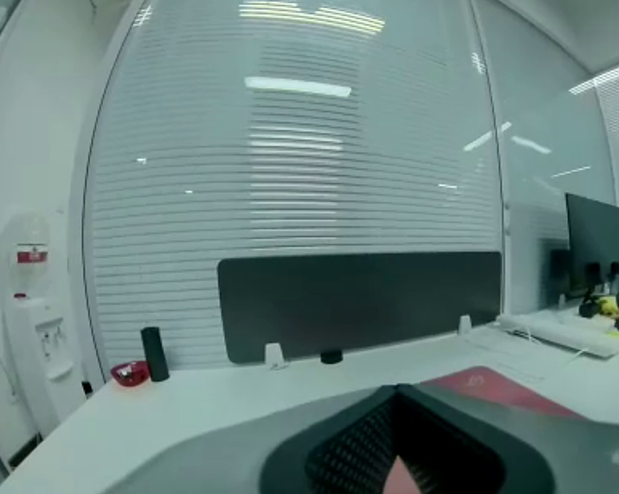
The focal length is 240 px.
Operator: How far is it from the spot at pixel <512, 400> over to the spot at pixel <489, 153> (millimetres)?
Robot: 772 mm.
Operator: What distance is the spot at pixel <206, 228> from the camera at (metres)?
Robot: 0.586 m.
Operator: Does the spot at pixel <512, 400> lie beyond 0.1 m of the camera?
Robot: Yes.
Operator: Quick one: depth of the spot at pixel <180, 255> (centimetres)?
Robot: 58.0 cm.
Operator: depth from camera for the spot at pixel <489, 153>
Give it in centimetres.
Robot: 65.5 cm.
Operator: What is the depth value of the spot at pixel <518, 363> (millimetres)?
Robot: 353 mm.
